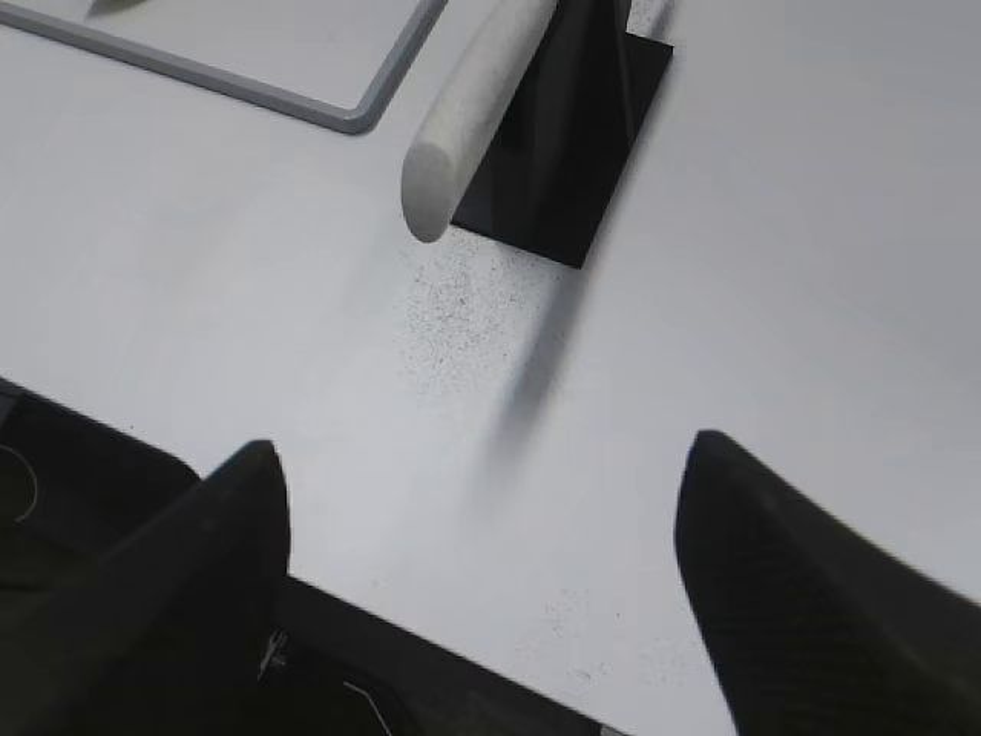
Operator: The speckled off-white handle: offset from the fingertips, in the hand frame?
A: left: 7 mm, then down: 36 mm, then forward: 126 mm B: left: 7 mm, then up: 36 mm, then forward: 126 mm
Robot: B
